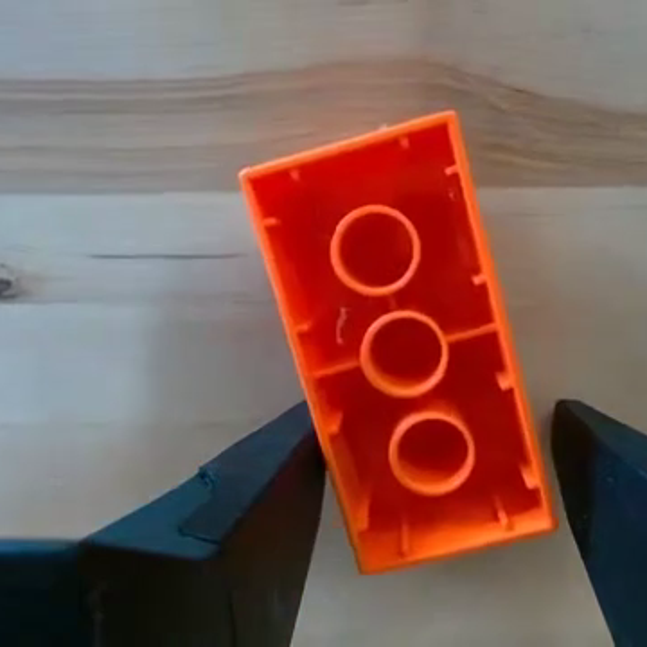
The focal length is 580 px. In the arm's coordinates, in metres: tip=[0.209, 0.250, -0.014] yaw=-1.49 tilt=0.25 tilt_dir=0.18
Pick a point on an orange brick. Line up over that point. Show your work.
Orange brick: pixel (403, 387)
Spot straight below the gripper: (451, 430)
Error right in the picture ≈ -0.009 m
Error up in the picture ≈ 0.013 m
Picture right, in the arm's axes = (cos(yaw), sin(yaw)) = (cos(-1.49), sin(-1.49)) = (0.081, -0.997)
Picture up, in the arm's axes = (-sin(yaw), cos(yaw)) = (0.997, 0.081)
Move = error right · picture right + error up · picture up = -0.009 · (0.081, -0.997) + 0.013 · (0.997, 0.081) = (0.012, 0.010) m
New position = tip + move = (0.209, 0.250) + (0.012, 0.010) = (0.221, 0.260) m
Distance to move = √(0.012² + 0.010²) = 0.016 m
Lined up to begin with (within 0.02 m)? 0.016 < 0.02, so yes
